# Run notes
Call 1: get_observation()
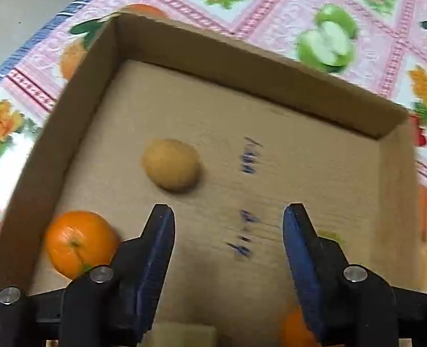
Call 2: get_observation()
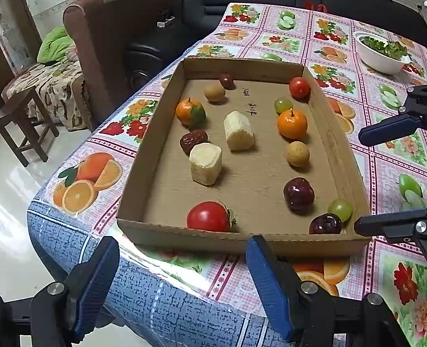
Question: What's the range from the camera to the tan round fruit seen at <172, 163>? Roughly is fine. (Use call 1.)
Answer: Approximately 16 cm.

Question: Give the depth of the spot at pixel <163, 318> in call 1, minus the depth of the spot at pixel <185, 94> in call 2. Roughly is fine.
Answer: -20 cm.

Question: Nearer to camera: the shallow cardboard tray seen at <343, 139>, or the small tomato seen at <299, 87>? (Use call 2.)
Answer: The shallow cardboard tray.

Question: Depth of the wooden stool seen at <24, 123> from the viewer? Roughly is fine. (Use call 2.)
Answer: Approximately 123 cm.

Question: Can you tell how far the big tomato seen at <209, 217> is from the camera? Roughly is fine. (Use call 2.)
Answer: Approximately 18 cm.

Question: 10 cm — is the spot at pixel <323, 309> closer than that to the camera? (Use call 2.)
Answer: Yes.

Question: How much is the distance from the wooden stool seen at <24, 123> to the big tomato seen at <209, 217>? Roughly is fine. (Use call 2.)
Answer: Approximately 167 cm.

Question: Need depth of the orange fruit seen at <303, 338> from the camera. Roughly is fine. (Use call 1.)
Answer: Approximately 14 cm.

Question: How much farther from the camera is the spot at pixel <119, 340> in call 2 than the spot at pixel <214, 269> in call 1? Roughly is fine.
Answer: 55 cm.

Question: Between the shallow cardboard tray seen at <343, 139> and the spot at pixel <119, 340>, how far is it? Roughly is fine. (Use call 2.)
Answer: Approximately 96 cm.

